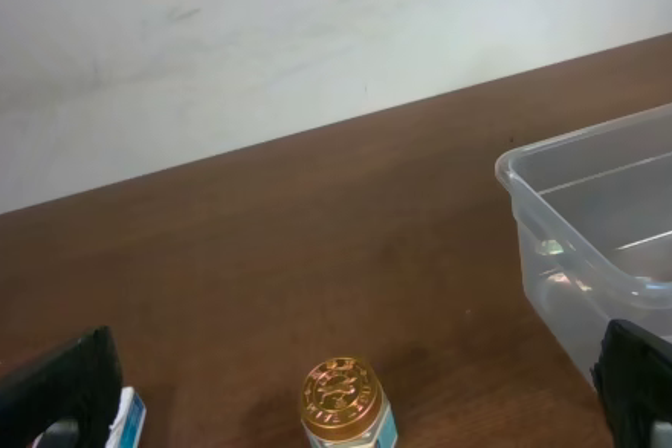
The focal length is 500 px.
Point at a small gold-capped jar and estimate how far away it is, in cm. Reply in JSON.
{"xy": [347, 415], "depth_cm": 21.7}
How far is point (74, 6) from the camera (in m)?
0.511
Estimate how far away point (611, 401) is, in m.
0.091
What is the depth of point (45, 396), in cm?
7.4
